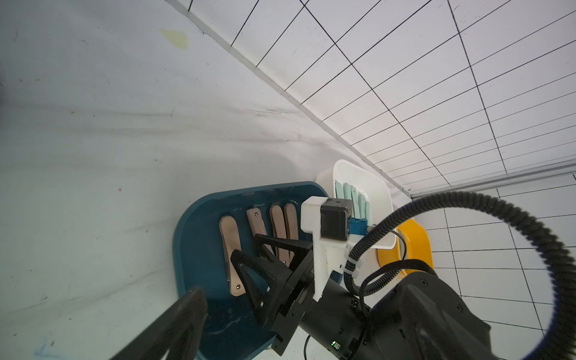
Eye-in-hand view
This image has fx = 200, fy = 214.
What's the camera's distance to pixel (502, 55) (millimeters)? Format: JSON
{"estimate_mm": 369}

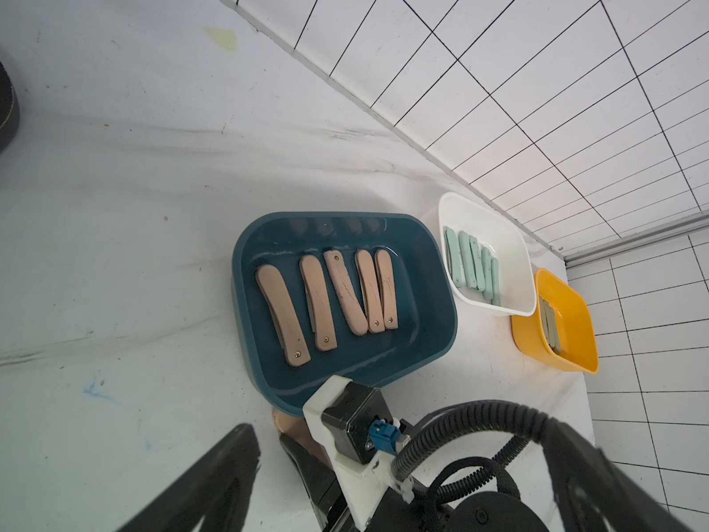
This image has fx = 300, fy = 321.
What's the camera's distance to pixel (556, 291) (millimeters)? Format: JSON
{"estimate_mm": 614}

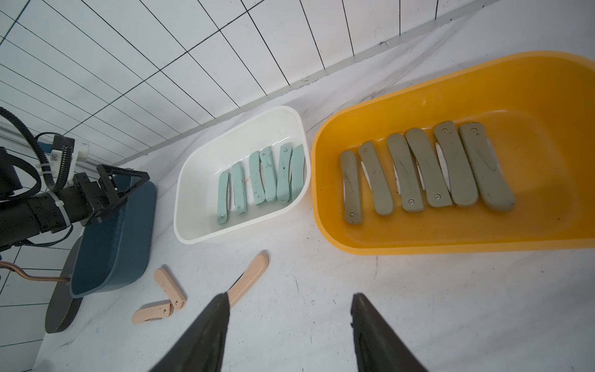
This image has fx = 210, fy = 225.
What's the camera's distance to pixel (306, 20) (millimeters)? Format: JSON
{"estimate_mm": 342}

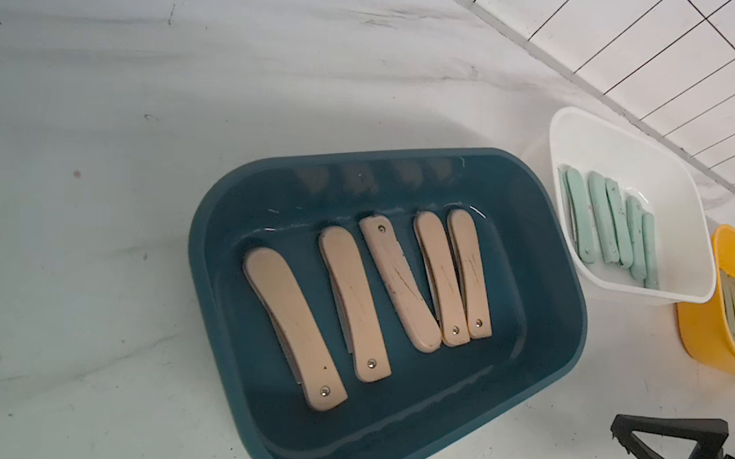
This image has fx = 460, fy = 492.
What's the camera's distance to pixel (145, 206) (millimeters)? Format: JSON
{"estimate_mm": 301}

